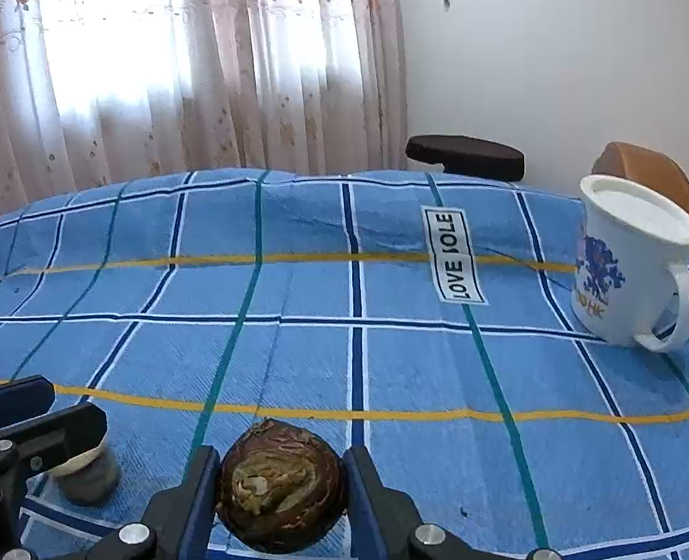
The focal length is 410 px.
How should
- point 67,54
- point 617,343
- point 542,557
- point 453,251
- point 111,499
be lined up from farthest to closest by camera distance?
point 67,54 > point 453,251 > point 617,343 > point 111,499 > point 542,557

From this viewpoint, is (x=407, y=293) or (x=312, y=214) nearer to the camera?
(x=407, y=293)

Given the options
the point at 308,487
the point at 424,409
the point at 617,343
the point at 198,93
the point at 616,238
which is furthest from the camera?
the point at 198,93

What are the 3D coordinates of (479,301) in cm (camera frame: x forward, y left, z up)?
(28.2, -9.8, -1.3)

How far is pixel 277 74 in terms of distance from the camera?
1494mm

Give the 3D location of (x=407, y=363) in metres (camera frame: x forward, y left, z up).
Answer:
(0.219, -0.036, -0.045)

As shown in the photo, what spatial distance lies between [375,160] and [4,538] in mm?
2274

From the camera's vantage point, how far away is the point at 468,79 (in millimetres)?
2084

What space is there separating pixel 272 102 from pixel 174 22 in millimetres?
529

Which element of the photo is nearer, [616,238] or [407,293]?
[616,238]

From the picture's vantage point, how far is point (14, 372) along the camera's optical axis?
0.675ft

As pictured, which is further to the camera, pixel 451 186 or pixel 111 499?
pixel 451 186

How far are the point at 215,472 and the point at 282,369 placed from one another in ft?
0.382

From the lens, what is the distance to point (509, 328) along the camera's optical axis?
25.2cm

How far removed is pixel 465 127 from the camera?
2.219 metres

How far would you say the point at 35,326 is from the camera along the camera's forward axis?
0.256m

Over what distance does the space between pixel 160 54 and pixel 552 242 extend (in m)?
1.301

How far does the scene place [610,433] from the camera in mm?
170

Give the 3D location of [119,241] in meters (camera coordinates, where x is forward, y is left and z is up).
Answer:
(0.342, 0.211, 0.044)

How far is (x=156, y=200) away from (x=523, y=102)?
2.232m

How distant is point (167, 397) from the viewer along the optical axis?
0.635ft

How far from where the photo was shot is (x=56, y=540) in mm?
111

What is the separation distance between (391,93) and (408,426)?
2.289m
